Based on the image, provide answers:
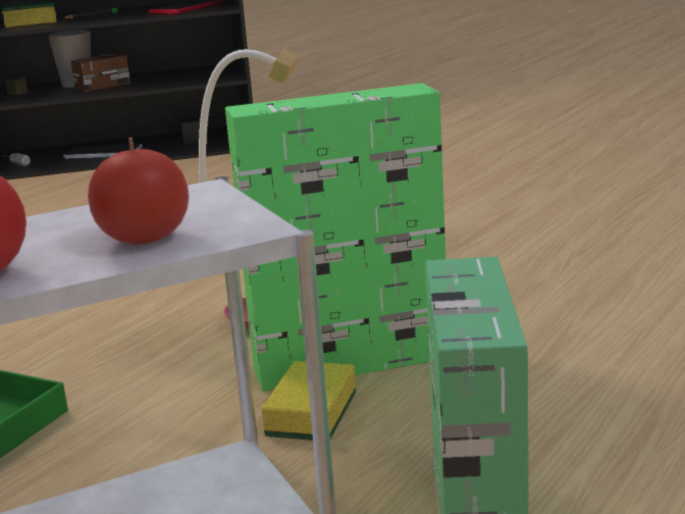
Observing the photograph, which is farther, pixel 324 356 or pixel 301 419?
pixel 324 356

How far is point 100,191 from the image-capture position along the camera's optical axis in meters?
0.715

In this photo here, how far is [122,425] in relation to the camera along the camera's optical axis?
41.56 inches

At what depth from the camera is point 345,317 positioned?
1.100m

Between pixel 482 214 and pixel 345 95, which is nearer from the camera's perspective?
pixel 345 95

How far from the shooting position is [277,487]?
0.901 meters

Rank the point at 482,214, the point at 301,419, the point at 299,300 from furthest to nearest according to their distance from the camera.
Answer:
the point at 482,214
the point at 299,300
the point at 301,419

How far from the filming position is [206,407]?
42.54 inches

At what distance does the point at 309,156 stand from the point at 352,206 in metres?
0.071

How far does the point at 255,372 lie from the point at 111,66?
1.087 metres

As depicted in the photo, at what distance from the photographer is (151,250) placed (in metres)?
0.733

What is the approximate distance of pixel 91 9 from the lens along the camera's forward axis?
212.0 centimetres

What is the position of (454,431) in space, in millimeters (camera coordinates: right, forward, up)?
(78, 728, -123)

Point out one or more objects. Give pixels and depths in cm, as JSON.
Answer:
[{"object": "sponge", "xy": [295, 401], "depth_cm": 101.2}, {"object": "box", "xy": [477, 389], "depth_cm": 71.6}]

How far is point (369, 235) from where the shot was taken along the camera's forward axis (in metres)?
1.075

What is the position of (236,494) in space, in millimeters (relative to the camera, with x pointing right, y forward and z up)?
(-91, 896, -205)

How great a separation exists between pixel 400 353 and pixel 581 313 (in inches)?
9.78

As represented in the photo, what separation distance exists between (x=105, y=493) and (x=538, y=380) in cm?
45.6
